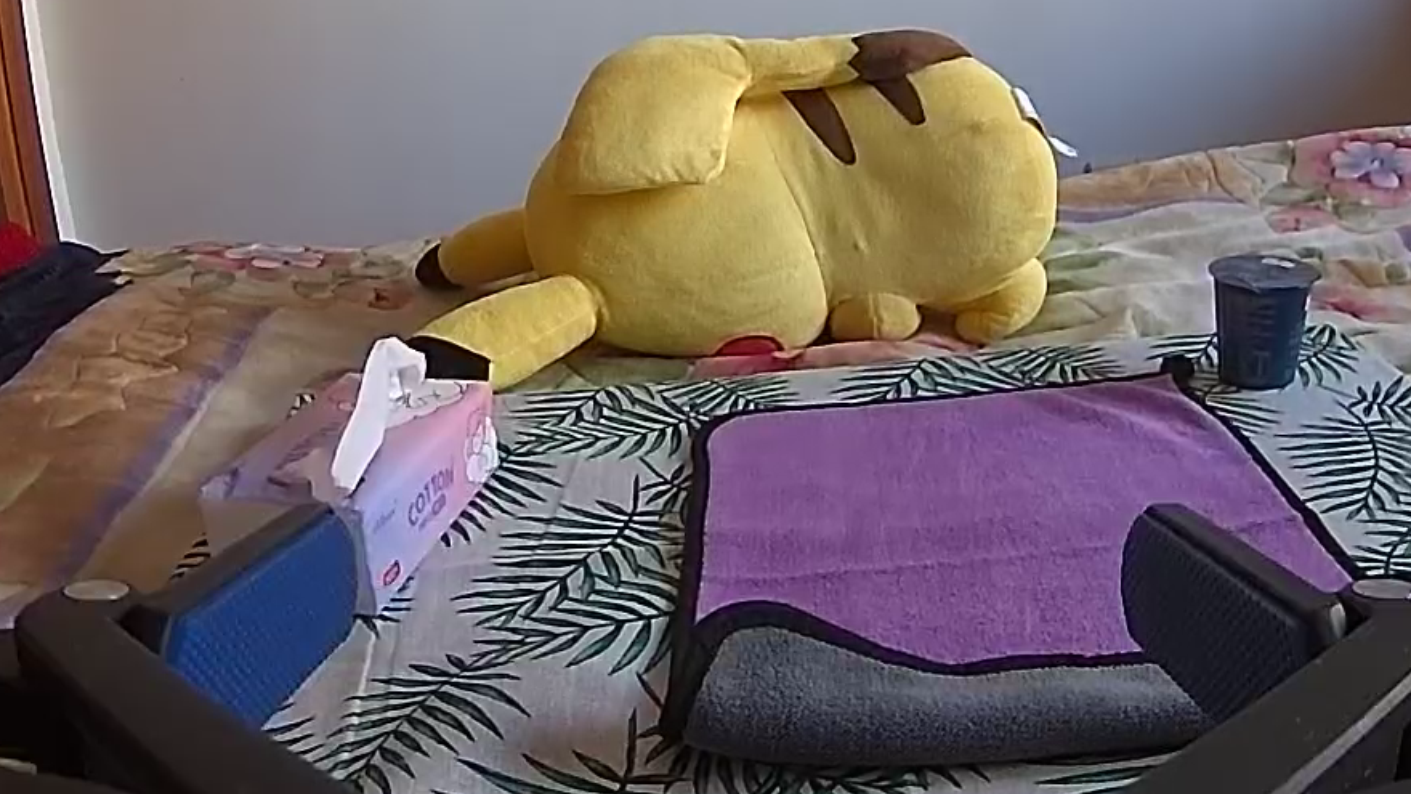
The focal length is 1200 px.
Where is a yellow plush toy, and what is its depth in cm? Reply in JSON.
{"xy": [722, 188], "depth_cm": 76.0}
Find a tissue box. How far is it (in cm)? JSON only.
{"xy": [428, 462], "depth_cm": 50.1}
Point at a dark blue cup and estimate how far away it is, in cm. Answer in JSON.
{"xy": [1265, 289], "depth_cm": 59.8}
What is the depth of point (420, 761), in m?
0.348
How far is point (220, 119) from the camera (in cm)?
171.8
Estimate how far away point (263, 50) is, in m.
1.694
